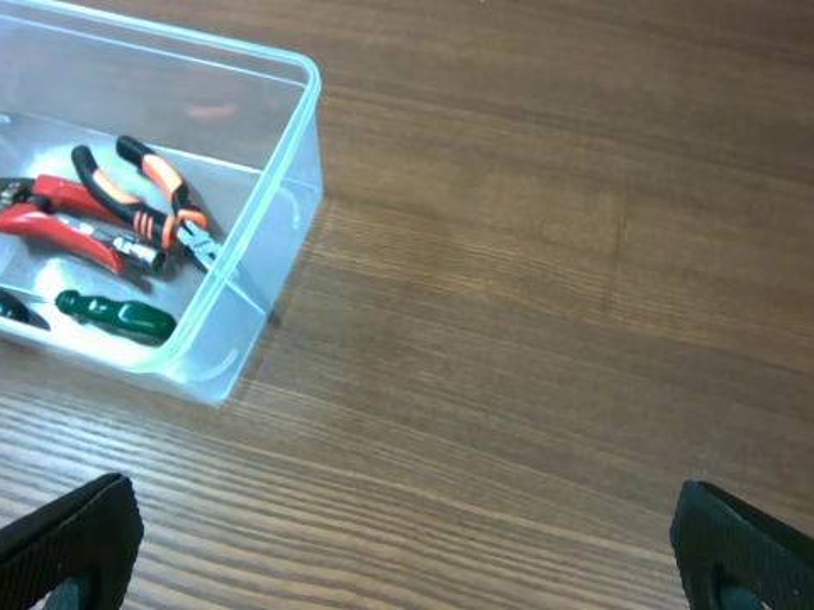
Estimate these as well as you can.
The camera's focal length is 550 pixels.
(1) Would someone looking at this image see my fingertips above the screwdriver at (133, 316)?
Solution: no
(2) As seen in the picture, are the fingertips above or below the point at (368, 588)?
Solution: above
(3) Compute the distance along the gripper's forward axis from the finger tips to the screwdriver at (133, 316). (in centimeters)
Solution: 20.9
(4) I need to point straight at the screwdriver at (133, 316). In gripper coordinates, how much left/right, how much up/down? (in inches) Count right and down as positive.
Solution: -6.2, 2.6
